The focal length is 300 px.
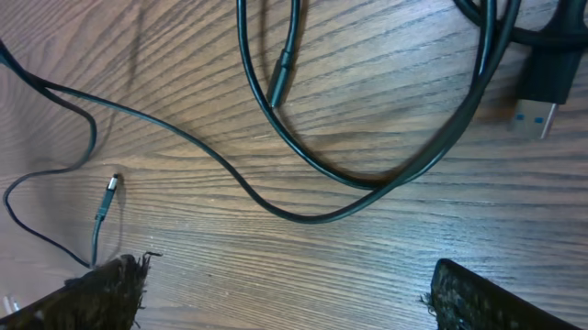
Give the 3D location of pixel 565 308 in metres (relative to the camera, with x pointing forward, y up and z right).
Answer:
(0.134, -0.066, 0.124)

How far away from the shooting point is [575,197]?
0.391ft

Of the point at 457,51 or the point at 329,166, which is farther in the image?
the point at 329,166

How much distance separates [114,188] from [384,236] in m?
0.264

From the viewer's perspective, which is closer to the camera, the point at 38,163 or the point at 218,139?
the point at 218,139

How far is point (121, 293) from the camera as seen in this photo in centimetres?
7.9

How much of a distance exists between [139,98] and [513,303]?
255 millimetres

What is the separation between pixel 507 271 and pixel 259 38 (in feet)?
0.570

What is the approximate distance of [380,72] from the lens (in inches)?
5.55

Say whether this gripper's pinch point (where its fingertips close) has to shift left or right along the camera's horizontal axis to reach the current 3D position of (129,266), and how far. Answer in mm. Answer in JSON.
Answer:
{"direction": "left", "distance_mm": 46}

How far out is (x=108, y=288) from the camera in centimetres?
7.4

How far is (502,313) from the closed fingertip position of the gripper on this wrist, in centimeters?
5.5

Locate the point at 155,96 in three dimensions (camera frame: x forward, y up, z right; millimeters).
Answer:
(226, 51, -103)

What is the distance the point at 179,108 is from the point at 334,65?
124 mm

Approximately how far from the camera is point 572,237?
0.406ft

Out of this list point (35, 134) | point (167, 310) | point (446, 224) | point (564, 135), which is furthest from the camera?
point (35, 134)

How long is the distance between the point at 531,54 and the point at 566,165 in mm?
46

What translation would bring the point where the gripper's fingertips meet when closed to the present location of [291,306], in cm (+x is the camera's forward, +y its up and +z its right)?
(13.1, -7.4, 0.0)

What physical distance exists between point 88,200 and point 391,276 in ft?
1.112

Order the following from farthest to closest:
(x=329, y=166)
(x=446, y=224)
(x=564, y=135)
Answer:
(x=329, y=166) → (x=446, y=224) → (x=564, y=135)

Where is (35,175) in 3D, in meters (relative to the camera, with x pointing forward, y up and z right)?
(0.401, -0.016, -0.348)

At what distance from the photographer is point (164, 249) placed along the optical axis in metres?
0.292

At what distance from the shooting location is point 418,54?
13.1cm

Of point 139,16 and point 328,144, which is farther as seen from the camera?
point 139,16

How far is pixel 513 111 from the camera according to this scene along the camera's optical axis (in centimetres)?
12.0

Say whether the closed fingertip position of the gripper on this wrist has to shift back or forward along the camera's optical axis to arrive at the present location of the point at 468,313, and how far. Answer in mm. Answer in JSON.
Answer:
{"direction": "back", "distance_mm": 18}

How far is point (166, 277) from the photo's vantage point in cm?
30.8
